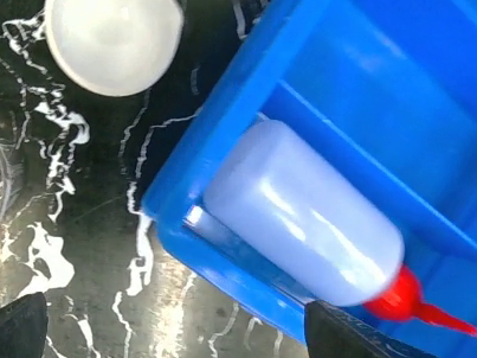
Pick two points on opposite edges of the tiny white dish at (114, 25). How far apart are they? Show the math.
Physical size ≈ 6.6 cm
Edge pixels: (45, 28), (181, 28)
Size in pixels = 181 - 45 = 136 px
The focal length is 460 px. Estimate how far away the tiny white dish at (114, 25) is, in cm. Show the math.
Depth = focal length × physical size / size in pixels = 460 × 6.6 / 136 = 22.3 cm
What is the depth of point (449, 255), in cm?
29.4
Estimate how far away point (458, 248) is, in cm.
27.0
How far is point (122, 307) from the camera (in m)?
0.280
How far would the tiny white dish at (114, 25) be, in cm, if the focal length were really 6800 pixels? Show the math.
Depth = focal length × physical size / size in pixels = 6800 × 6.6 / 136 = 330.0 cm
